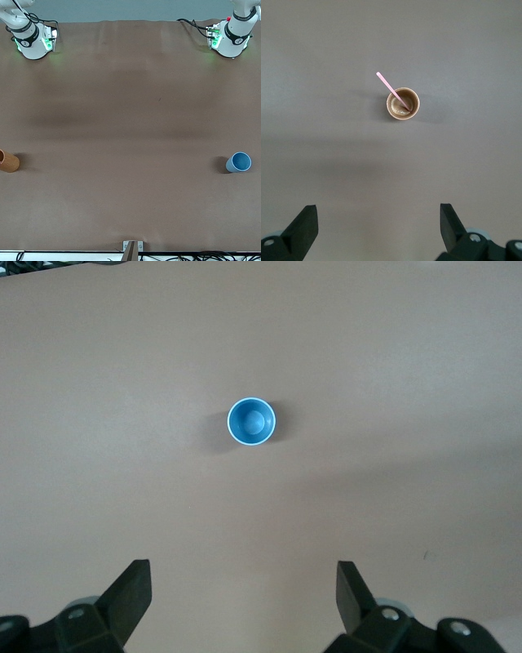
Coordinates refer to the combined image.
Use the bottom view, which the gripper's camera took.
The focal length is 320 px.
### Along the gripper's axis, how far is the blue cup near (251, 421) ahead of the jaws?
Roughly 436 millimeters.

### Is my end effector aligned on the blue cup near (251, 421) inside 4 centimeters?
No.

